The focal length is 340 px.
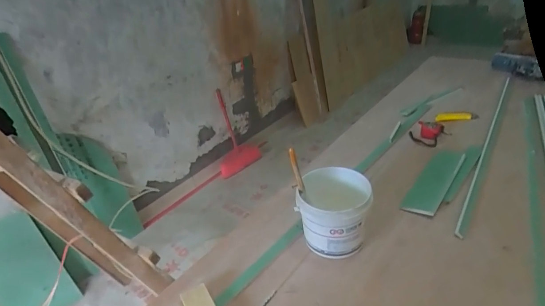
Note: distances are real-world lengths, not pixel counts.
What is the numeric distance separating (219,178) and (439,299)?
1.931 metres

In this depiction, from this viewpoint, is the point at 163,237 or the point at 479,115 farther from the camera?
the point at 163,237

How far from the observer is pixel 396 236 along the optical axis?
77.5cm

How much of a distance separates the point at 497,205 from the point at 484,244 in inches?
5.43

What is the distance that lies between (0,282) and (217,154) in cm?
150.2

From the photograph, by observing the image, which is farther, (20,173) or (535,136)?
(535,136)

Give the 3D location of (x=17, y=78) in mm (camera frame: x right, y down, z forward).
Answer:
(-997, -290, 1330)

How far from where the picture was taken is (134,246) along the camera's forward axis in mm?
1036

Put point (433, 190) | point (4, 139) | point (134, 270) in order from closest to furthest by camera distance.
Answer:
point (4, 139) < point (433, 190) < point (134, 270)

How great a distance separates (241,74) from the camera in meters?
2.685

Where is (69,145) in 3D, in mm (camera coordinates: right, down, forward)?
(-944, -34, 1582)

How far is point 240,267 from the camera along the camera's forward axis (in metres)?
0.752

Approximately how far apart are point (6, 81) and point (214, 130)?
4.294 ft

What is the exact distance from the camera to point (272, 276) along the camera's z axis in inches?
28.54

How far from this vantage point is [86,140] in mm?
1619

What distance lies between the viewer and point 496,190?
0.870 meters

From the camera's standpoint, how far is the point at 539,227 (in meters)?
0.756

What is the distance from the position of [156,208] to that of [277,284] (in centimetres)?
172.3

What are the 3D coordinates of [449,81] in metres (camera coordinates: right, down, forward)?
(0.802, -0.324, 1.542)

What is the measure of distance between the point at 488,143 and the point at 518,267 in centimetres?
47.8

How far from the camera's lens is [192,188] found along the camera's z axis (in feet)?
7.749

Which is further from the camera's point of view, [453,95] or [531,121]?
[453,95]

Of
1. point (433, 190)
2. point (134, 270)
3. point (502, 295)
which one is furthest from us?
point (134, 270)
